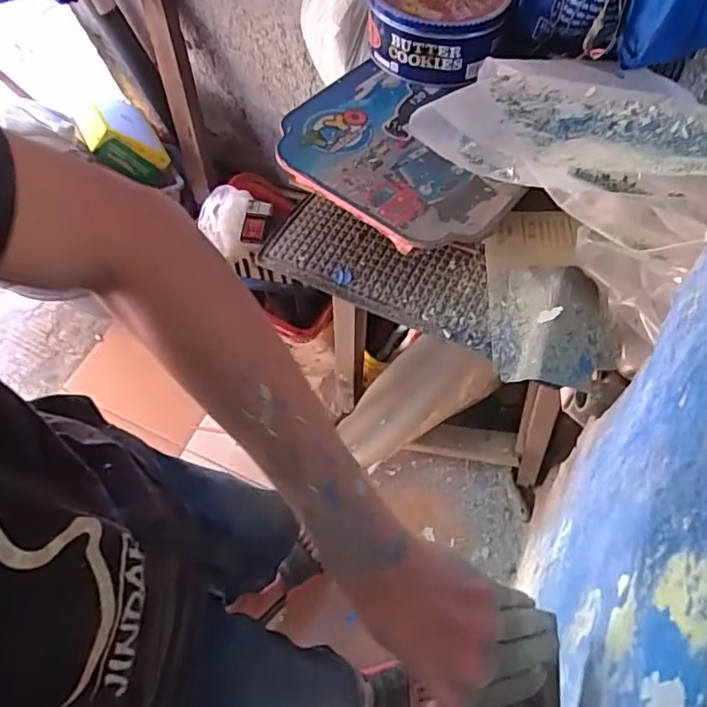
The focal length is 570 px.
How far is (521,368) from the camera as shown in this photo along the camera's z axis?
632 millimetres

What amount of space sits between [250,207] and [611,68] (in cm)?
78.7

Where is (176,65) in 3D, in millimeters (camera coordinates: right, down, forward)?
(-417, -685, 1320)

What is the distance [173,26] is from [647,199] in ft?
3.97

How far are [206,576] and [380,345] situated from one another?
766mm

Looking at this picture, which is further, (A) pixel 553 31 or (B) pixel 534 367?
(A) pixel 553 31

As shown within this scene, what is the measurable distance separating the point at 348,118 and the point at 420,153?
106 millimetres

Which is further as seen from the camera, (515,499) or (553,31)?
(515,499)

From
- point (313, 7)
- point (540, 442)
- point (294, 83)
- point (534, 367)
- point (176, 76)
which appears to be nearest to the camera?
point (534, 367)

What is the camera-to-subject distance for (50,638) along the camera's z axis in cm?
29.9

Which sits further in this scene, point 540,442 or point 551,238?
point 540,442

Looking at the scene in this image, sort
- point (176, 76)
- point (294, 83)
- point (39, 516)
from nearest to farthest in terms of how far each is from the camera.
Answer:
point (39, 516)
point (294, 83)
point (176, 76)

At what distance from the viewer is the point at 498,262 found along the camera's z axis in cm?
70.2

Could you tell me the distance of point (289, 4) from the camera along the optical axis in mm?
1047

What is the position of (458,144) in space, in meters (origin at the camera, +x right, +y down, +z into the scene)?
(0.098, -0.197, 0.506)

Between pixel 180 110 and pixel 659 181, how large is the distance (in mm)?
1321

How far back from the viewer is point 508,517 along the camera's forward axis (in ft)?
4.07

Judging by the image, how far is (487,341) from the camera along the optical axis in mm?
660

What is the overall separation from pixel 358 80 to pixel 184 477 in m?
0.55

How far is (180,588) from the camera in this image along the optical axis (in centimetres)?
45.3

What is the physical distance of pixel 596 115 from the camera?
0.48 m

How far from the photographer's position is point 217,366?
1.010 feet

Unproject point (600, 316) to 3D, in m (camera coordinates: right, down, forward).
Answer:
(0.292, -0.044, 0.641)
